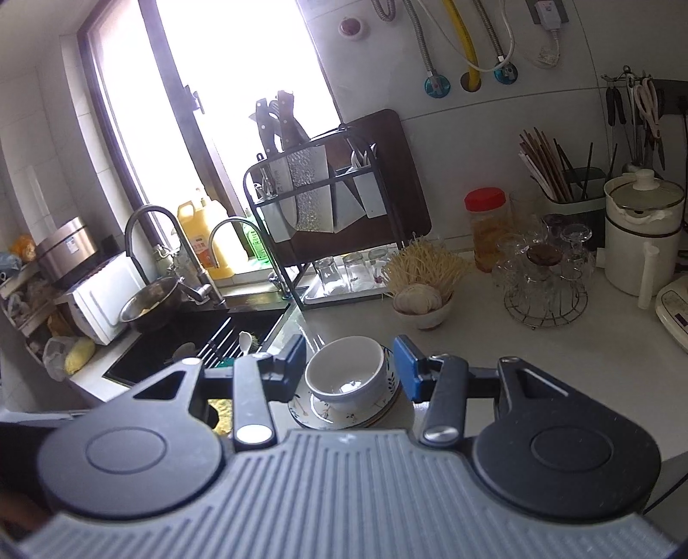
<question>camera to point <152, 267> longer than camera to point <216, 210>?</question>
<answer>yes</answer>
<question>How far does the camera sit from point <517, 52> (m)?</question>
<answer>0.49 m</answer>
<question>What depth does the camera see point <500, 301> at (m)?</question>
<answer>0.57 m</answer>
<question>what depth is point <518, 77> at
Measure in m.</question>
<answer>0.52 m</answer>
